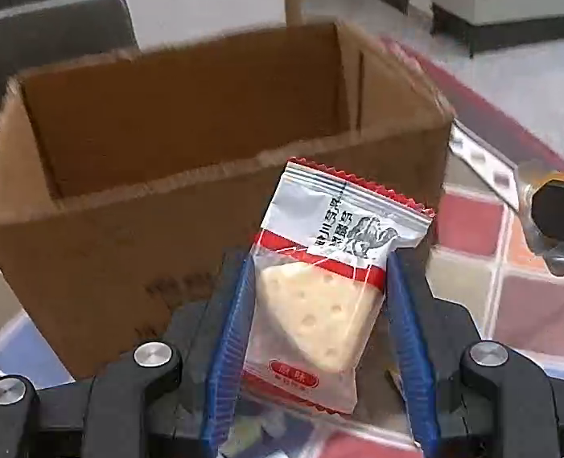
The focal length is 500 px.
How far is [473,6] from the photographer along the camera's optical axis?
200.0cm

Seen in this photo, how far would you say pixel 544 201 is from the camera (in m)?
0.140

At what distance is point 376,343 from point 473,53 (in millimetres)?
2287

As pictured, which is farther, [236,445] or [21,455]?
[236,445]

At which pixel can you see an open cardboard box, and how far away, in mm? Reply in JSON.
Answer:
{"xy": [197, 154], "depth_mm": 360}

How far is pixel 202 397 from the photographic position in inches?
3.11

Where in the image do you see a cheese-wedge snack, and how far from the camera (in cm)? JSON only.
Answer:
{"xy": [318, 299], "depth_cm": 12.3}

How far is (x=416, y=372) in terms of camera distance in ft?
0.286

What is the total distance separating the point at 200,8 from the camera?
129.1cm

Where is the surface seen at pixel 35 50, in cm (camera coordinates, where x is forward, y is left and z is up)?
(60.6, 35.5, 23.6)

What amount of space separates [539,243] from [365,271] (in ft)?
0.216

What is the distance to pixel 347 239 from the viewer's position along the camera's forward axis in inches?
5.03

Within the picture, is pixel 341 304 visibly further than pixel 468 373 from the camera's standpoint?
Yes

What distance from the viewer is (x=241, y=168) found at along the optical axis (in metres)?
0.204

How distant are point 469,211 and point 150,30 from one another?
46.17 inches

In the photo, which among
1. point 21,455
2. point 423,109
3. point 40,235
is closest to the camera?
point 21,455

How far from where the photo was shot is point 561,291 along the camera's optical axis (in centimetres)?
31.9

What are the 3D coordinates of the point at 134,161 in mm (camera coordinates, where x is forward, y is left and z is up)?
(348, 108, 46)

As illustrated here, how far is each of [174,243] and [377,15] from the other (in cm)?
282.1
